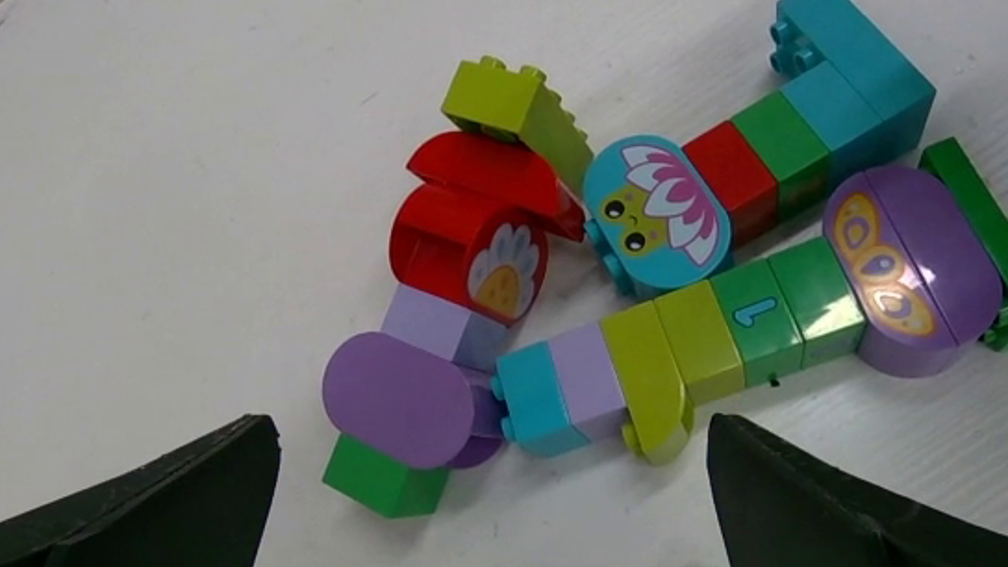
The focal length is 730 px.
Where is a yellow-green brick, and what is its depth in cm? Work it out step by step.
Pixel: (701, 341)
Edge pixels: (680, 290), (722, 395)
Size in the image = √((722 - 680)² + (395 - 290)²) = 113 px
Real size ≈ 3.7 cm
Depth = focal length × real size / size in the image = 730 × 3.7 / 113 = 23.9 cm
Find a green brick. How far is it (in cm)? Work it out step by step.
Pixel: (825, 308)
Edge pixels: (801, 242), (838, 357)
Size in the image = √((838 - 801)² + (357 - 242)²) = 121 px
Real size ≈ 4.0 cm
Depth = focal length × real size / size in the image = 730 × 4.0 / 121 = 24.1 cm
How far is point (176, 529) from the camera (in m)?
0.108
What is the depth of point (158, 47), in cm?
41.0
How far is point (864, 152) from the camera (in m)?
0.246
